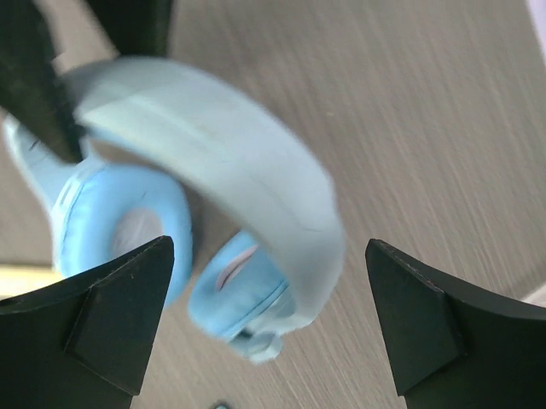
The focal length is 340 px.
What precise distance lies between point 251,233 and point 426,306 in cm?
5.8

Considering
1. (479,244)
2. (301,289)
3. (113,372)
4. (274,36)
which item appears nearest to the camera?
(113,372)

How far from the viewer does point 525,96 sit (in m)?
0.369

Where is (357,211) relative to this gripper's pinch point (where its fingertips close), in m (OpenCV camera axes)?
(0.085, -0.010, 0.184)

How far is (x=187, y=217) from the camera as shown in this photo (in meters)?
0.280

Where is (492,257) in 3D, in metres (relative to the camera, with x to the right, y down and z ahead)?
(0.247, 0.061, 0.374)

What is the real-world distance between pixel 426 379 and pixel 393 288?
0.101ft

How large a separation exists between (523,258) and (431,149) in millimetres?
177

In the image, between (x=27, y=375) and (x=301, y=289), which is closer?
(x=27, y=375)

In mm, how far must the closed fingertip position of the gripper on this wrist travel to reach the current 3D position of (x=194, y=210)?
164

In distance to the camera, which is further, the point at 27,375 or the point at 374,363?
the point at 374,363

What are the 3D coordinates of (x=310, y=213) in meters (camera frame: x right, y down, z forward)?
(0.013, 0.003, 0.124)

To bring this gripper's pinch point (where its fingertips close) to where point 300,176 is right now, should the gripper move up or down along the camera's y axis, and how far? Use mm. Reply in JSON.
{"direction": "up", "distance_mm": 28}

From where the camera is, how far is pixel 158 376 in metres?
0.301

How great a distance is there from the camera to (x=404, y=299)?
0.343ft

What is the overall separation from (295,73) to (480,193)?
0.791 feet

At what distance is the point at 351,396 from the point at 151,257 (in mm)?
314

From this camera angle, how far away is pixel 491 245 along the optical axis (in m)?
0.373

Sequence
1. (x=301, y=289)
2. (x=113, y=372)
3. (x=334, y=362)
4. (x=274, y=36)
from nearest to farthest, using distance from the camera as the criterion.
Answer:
(x=113, y=372)
(x=301, y=289)
(x=274, y=36)
(x=334, y=362)

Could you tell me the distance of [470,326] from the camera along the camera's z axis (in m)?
0.070

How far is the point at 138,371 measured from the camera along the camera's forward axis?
4.44 inches

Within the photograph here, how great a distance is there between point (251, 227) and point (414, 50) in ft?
1.028

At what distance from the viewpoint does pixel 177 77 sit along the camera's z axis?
123 mm

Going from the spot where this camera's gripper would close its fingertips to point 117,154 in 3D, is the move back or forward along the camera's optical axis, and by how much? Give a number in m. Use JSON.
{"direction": "forward", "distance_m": 0.132}

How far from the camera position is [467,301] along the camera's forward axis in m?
0.076

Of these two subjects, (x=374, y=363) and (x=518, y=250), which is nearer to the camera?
(x=374, y=363)

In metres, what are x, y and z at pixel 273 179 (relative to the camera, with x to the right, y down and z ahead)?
(0.000, -0.009, 0.118)
